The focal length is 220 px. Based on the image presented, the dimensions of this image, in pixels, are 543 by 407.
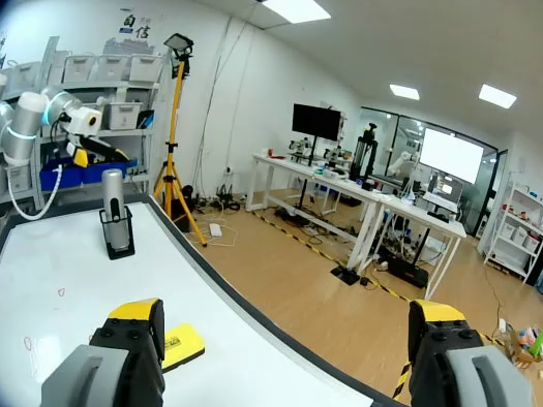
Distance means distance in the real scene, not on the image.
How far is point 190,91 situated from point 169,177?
122.2 centimetres

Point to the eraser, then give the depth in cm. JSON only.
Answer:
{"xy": [184, 344], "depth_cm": 24.2}

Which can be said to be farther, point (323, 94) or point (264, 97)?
point (323, 94)

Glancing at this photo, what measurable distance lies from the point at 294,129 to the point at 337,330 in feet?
7.437

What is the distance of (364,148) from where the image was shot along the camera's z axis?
383.8 cm

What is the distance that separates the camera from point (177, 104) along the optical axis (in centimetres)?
164.8

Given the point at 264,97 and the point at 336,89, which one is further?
the point at 336,89

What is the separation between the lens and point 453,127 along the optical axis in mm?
3697

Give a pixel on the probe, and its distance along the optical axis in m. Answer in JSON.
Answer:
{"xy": [112, 195], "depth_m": 0.383}

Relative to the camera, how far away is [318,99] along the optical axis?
395.6 centimetres

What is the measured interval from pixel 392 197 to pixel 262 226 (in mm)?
1429

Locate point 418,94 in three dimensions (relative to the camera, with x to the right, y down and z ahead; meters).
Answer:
(2.972, -2.298, 3.329)

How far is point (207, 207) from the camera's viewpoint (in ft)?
8.804

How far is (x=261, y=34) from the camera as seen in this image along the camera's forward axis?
2.547 metres

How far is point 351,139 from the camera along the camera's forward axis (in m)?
5.411

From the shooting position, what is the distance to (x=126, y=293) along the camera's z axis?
32.2 cm

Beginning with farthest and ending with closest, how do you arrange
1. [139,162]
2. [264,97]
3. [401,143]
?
1. [401,143]
2. [264,97]
3. [139,162]

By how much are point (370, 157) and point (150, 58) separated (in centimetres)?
403.9

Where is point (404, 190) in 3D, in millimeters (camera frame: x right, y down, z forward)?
(1695, -176, 2409)
